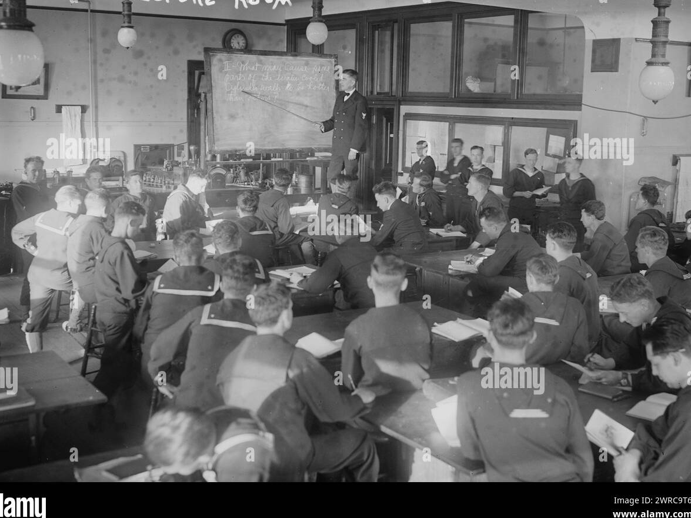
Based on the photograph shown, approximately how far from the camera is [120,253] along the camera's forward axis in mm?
5304

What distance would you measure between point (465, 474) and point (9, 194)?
698 cm

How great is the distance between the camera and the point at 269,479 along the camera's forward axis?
3.11 m

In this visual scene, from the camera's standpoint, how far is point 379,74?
41.5 ft

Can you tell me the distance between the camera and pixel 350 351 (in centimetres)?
391

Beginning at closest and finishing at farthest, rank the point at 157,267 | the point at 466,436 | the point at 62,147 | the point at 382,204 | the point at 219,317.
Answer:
the point at 466,436
the point at 219,317
the point at 157,267
the point at 382,204
the point at 62,147

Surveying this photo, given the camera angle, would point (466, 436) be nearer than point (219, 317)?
Yes

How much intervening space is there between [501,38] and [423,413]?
321 inches

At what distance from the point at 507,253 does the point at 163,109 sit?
910 cm

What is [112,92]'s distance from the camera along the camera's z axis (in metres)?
13.0

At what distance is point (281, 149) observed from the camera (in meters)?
10.4

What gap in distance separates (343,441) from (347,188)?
466cm

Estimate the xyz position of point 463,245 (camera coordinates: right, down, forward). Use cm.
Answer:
(124, -14, 820)

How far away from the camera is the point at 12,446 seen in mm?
3496

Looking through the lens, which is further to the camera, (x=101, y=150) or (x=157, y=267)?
(x=101, y=150)

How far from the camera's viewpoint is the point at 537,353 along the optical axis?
4333mm

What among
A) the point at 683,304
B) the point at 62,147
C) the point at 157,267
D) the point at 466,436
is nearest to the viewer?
the point at 466,436

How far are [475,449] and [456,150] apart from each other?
823cm

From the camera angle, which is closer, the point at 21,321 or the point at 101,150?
the point at 21,321

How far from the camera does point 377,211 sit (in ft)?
40.5

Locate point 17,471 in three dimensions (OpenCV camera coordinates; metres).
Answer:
(-1.29, 0.83, 3.07)

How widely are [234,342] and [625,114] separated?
6.71 metres

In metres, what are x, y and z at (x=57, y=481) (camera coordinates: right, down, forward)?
(-1.13, 0.87, 3.07)
